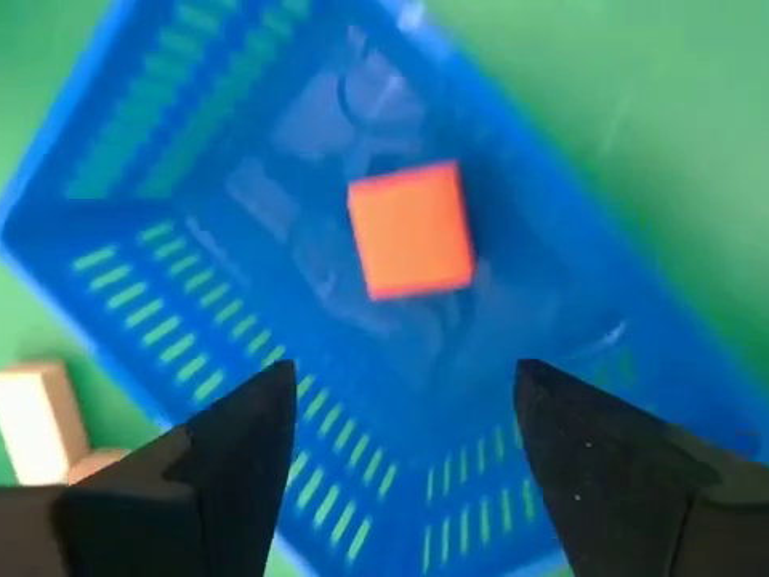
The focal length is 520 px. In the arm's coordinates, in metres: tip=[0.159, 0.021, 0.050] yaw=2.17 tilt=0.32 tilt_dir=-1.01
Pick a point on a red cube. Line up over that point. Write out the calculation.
Red cube: pixel (410, 228)
Where the gripper would land: (447, 290)
Gap right in the picture ≈ -0.009 m
Gap up in the picture ≈ 0.023 m
Picture right, in the arm's axes = (cos(yaw), sin(yaw)) = (cos(2.17), sin(2.17)) = (-0.564, 0.826)
Picture up, in the arm's axes = (-sin(yaw), cos(yaw)) = (-0.826, -0.564)
Move = gap right × picture right + gap up × picture up = -0.009 × (-0.564, 0.826) + 0.023 × (-0.826, -0.564) = (-0.014, -0.020) m
Goal = tip + move = (0.159, 0.021) + (-0.014, -0.020) = (0.145, 0.001) m
Length of the move = √((-0.014)² + (-0.020)²) = 0.024 m
Lined up already (within 0.02 m)? 0.024 ≥ 0.02, so no
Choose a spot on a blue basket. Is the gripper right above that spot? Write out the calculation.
Blue basket: pixel (161, 241)
Where the gripper would land: (447, 290)
Gap right in the picture ≈ -0.095 m
Gap up in the picture ≈ 0.012 m
Picture right, in the arm's axes = (cos(yaw), sin(yaw)) = (cos(2.17), sin(2.17)) = (-0.564, 0.826)
Picture up, in the arm's axes = (-sin(yaw), cos(yaw)) = (-0.826, -0.564)
Move = gap right × picture right + gap up × picture up = -0.095 × (-0.564, 0.826) + 0.012 × (-0.826, -0.564) = (0.044, -0.085) m
Goal = tip + move = (0.159, 0.021) + (0.044, -0.085) = (0.203, -0.064) m
Length of the move = √(0.044² + (-0.085)²) = 0.096 m
Lined up (within 0.02 m)? 0.096 ≥ 0.02, so no
